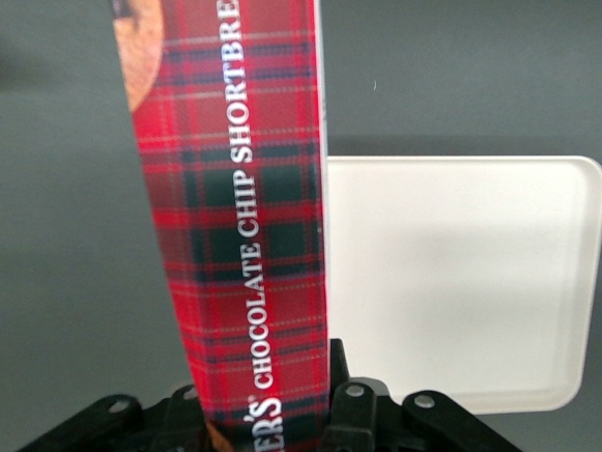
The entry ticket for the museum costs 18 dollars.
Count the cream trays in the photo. One tray
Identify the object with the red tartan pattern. It is a box of chocolate chip shortbread.
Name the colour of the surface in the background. Grey
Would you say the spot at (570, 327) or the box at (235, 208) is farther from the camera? The spot at (570, 327)
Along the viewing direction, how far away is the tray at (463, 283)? Around 39.0 centimetres
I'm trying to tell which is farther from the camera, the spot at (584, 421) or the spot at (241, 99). The spot at (584, 421)
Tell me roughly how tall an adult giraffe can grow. An adult giraffe can grow to about 5.5 metres tall.
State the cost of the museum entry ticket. The museum entry ticket costs 18 dollars.
